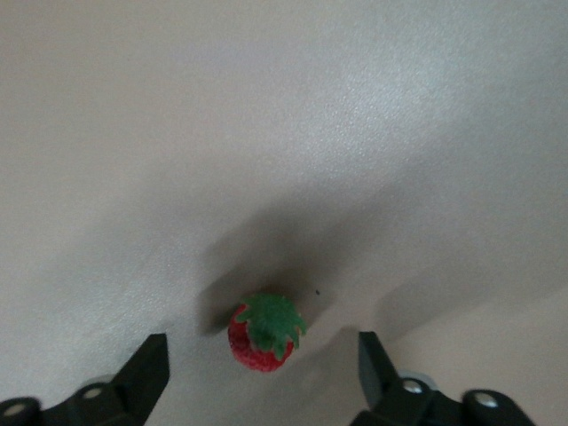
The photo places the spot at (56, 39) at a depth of 0.15 meters.
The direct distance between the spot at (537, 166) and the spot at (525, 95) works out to 0.03 meters.
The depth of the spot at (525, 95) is 0.14 meters.
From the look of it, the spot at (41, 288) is 0.17 meters from the camera.
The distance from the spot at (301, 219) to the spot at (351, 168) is 0.03 meters.
